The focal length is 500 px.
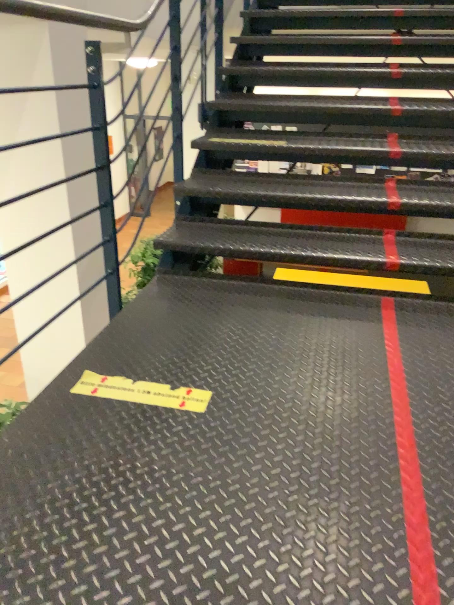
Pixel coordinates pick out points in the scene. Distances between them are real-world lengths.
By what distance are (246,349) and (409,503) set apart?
74 cm

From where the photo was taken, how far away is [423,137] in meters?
2.52

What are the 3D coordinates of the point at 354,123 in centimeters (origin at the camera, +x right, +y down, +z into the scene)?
(69, -92, 267)

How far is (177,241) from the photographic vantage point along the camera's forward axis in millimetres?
2279

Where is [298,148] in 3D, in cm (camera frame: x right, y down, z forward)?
(38, -78, 265)

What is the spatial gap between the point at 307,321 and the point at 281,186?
850 mm

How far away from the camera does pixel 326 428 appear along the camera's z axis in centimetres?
131

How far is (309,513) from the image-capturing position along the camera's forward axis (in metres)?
1.05

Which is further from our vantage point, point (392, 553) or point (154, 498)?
point (154, 498)

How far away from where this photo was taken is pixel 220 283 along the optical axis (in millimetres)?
2180

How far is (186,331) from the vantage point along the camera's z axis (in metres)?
1.80

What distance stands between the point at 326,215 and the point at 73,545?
175 cm

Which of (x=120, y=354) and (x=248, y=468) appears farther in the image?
(x=120, y=354)

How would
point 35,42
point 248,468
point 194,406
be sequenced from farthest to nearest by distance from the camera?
point 35,42, point 194,406, point 248,468

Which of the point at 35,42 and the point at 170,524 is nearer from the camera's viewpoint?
the point at 170,524

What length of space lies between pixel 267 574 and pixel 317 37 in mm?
3109

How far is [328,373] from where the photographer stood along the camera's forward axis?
61.3 inches

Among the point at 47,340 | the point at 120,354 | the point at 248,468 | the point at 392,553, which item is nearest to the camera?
the point at 392,553

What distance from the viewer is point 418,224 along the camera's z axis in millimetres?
2203

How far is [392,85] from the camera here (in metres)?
2.90

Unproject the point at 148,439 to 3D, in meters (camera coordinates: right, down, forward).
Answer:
(-0.19, 0.36, 1.26)

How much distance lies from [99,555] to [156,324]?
97 centimetres

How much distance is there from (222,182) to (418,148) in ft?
3.21
